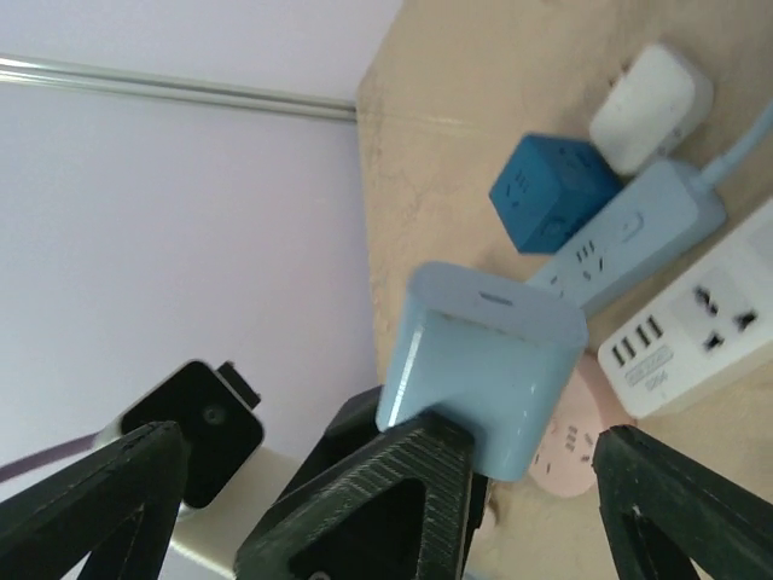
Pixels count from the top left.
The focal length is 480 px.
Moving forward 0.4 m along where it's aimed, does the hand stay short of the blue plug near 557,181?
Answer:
no
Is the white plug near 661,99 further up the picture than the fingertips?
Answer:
Yes.
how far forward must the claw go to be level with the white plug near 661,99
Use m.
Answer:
Something like 0.219 m.
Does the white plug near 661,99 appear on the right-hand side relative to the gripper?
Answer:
yes
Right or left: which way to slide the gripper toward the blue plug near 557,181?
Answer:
Easy: right.
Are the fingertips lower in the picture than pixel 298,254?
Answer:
Yes.
